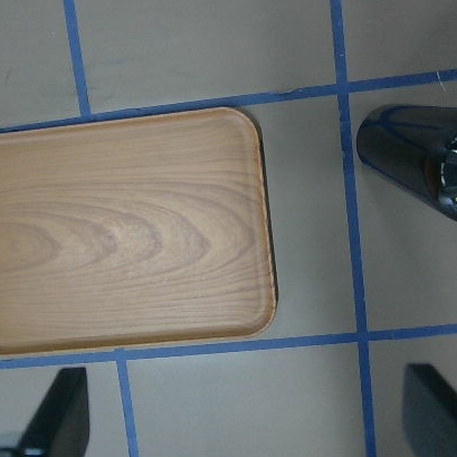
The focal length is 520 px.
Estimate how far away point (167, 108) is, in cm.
49.2
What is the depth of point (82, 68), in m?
0.493
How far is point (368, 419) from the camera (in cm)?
51.8
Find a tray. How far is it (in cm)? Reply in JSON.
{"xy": [117, 232], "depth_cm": 51.0}
